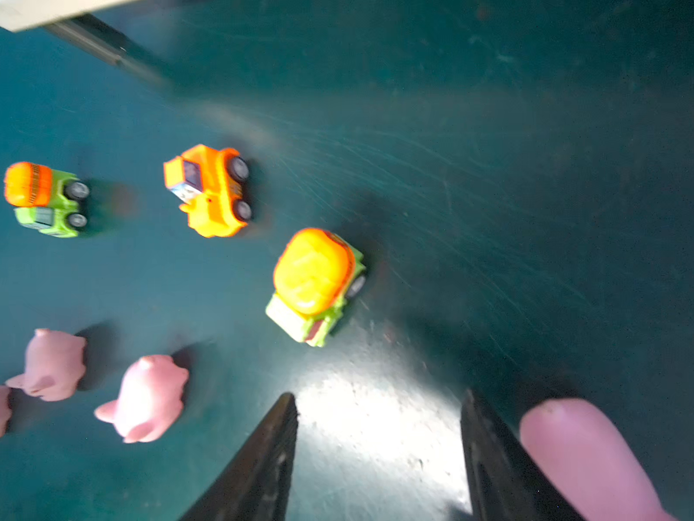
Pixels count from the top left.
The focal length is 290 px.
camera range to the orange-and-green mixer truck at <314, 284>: 11.4 centimeters
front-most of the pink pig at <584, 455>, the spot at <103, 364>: the pink pig at <584, 455>
